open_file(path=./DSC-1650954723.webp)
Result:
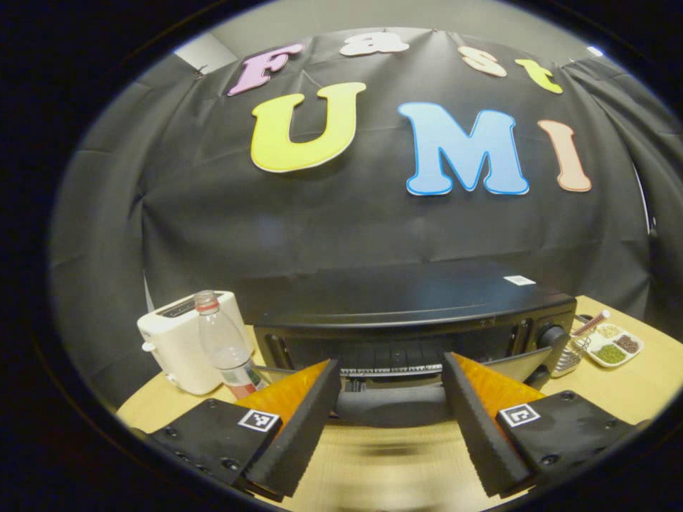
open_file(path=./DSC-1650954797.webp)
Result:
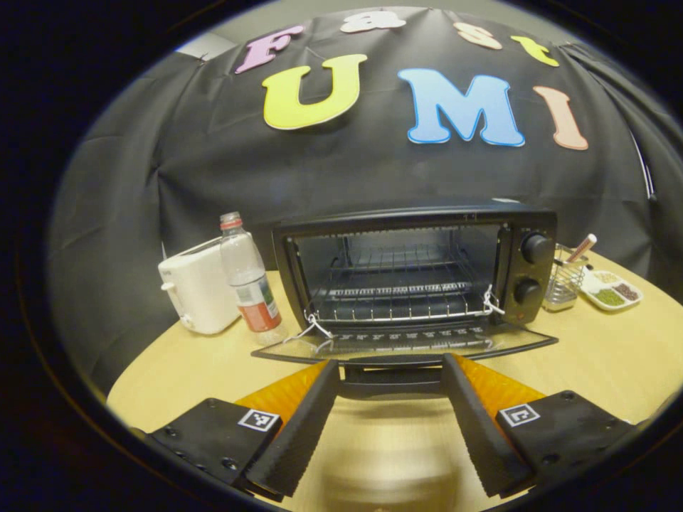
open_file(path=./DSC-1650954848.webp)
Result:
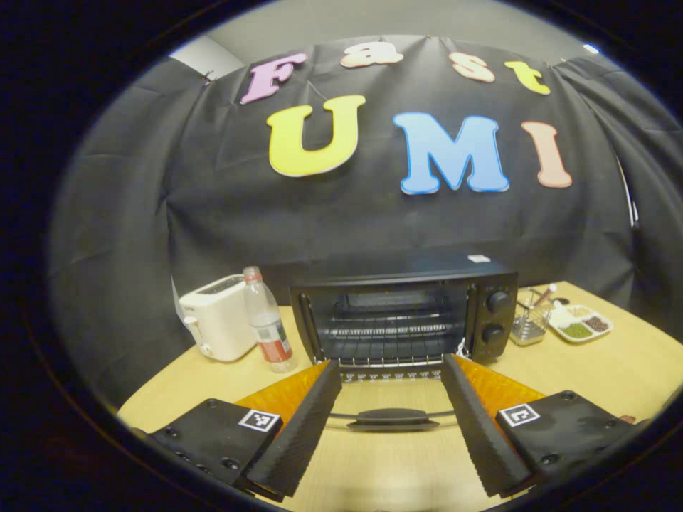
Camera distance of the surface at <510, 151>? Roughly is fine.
528 mm

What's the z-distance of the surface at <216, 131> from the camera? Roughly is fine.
715 mm

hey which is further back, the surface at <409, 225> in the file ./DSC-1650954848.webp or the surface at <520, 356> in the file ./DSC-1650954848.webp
the surface at <409, 225> in the file ./DSC-1650954848.webp

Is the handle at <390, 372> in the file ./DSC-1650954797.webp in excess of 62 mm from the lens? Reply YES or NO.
YES

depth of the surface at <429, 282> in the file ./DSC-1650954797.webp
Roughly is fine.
382 mm

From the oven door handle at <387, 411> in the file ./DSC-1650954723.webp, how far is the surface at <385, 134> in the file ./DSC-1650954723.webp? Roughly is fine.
622 mm

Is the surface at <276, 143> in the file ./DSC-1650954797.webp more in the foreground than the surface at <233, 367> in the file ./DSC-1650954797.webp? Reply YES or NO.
NO

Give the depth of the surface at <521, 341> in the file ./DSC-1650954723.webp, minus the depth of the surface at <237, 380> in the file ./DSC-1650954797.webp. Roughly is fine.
-103 mm

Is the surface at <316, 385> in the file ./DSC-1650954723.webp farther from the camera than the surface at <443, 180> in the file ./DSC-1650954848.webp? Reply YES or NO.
NO

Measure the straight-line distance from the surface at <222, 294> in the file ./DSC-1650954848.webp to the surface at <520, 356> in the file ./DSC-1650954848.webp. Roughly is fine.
636 mm

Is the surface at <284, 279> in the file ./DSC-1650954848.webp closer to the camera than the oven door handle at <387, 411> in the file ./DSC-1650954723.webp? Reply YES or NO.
NO

